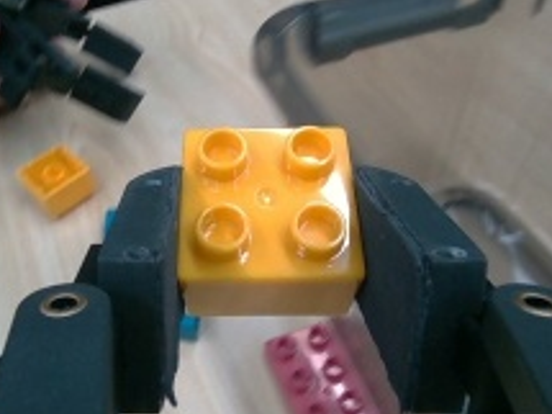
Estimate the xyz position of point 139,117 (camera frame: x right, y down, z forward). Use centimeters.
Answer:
(-9.5, -6.2, 37.8)

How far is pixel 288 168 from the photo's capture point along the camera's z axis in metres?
0.095

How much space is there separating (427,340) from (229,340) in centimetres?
20.7

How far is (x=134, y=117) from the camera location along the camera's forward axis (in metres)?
0.378

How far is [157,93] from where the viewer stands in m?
0.395

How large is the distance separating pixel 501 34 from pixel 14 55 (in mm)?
252

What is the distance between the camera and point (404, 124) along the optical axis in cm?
29.7

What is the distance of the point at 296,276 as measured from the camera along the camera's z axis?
8.6 centimetres

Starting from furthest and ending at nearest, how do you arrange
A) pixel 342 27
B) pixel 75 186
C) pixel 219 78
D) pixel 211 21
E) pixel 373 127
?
1. pixel 211 21
2. pixel 219 78
3. pixel 75 186
4. pixel 373 127
5. pixel 342 27

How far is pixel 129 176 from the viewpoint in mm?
341

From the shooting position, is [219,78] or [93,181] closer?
[93,181]

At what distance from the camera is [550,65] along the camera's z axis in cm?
27.4

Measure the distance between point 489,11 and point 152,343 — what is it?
0.817 ft

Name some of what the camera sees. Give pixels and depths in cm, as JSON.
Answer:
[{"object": "orange four-stud brick", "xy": [268, 219], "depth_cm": 9.0}, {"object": "pink flat plate", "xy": [329, 399], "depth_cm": 24.2}]

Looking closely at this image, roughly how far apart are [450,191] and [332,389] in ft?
0.471

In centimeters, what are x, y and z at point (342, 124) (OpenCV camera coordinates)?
(3.2, -4.0, 27.6)

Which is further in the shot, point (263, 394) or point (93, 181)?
point (93, 181)

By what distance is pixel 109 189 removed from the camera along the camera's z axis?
13.15 inches
